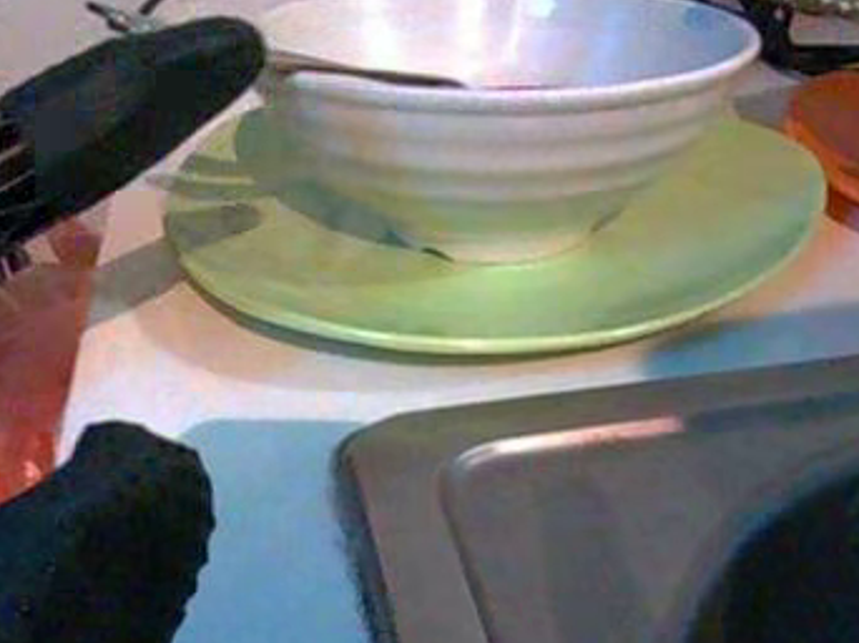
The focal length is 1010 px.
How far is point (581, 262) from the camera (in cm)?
30.0
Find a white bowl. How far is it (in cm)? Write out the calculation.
Position in the image: (486, 172)
Endpoints: (275, 121), (707, 121)
Size in pixels = 707 - 275 = 432 px
Actual size ≈ 11.8 cm
Depth = focal length × actual size / size in pixels = 1010 × 11.8 / 432 = 27.6 cm
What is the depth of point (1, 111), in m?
0.230
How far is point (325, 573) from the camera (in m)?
0.203
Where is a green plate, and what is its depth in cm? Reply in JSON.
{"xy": [302, 259], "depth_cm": 31.0}
